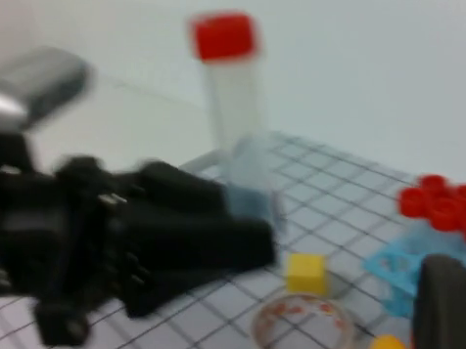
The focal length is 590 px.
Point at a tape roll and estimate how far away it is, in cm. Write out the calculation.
Location: (293, 311)
Opposite edges: (251, 326), (353, 326)
Span in pixels = 353 − 251 = 102 px
Actual span ≈ 9.2 cm
Distance = focal length × actual span / span in pixels = 590 × 9.2 / 102 = 53.2 cm
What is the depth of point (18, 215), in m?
0.281
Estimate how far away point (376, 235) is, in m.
0.670
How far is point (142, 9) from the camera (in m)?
1.117
